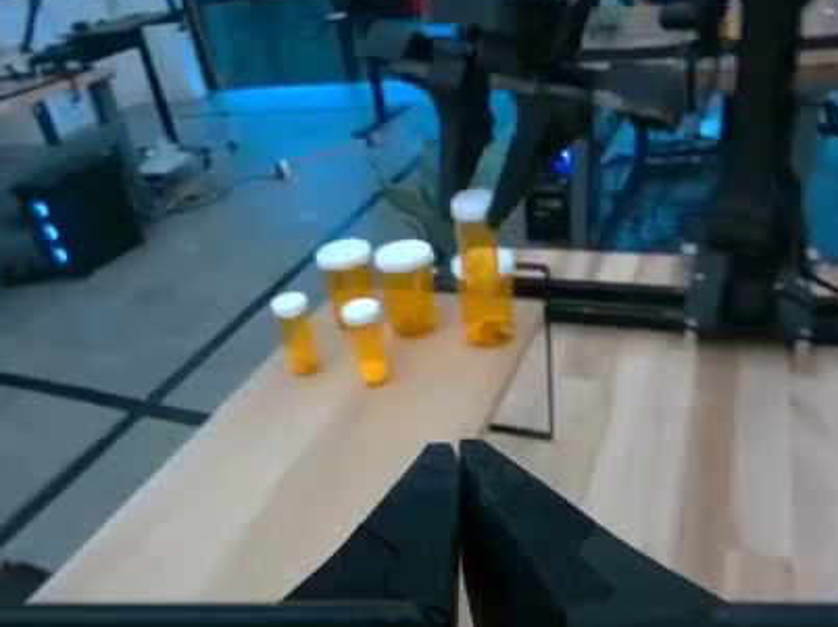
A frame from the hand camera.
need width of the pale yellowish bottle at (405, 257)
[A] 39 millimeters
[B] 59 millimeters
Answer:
A
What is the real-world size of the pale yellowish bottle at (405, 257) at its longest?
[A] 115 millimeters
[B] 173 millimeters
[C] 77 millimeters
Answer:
C
